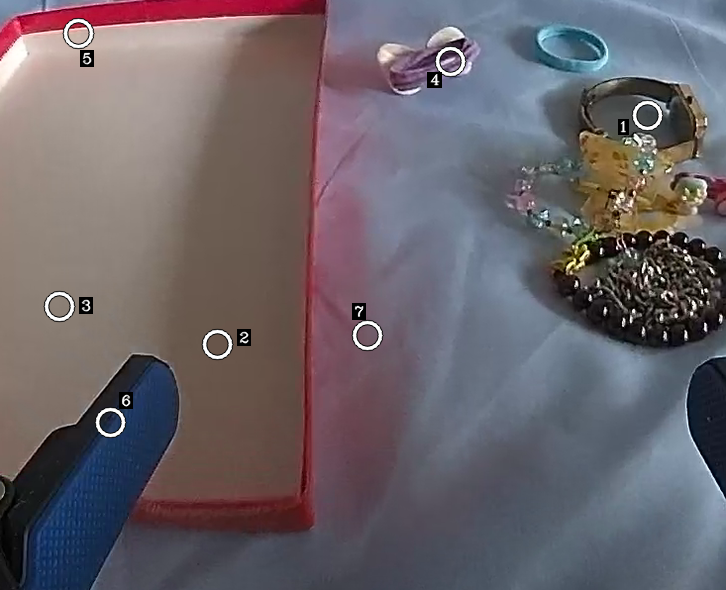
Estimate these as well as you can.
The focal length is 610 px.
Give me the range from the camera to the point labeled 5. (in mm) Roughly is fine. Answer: 324 mm
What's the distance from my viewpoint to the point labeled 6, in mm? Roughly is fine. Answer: 89 mm
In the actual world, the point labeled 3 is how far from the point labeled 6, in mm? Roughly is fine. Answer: 150 mm
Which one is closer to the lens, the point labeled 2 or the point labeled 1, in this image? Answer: the point labeled 2
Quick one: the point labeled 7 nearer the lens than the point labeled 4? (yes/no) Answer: yes
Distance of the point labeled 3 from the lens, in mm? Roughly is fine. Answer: 217 mm
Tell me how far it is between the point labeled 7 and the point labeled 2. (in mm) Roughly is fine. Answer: 52 mm
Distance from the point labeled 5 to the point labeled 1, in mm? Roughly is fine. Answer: 331 mm
